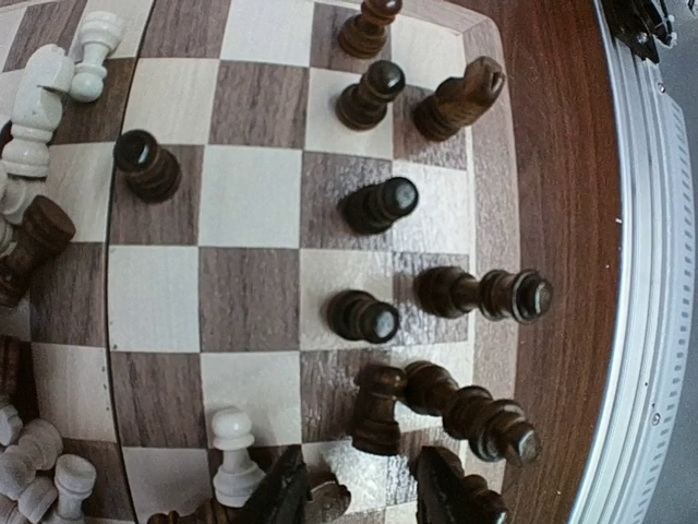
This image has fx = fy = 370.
Prompt: Let me know whether the dark rook seen at 376,411 is farther from the camera than 6 inches. Return a boolean.
Response: False

Prompt: Estimate the distance between the camera and the white pawn seen at 230,441. A rough figure will do. Spell it out.
Response: Four inches

Prompt: Which object has the greater depth, the metal rail seen at 644,273 or the point at 163,34?
Response: The metal rail seen at 644,273

Prompt: Find the depth of the point at 57,333. A rough figure will do. Spell it out.
Response: Three inches

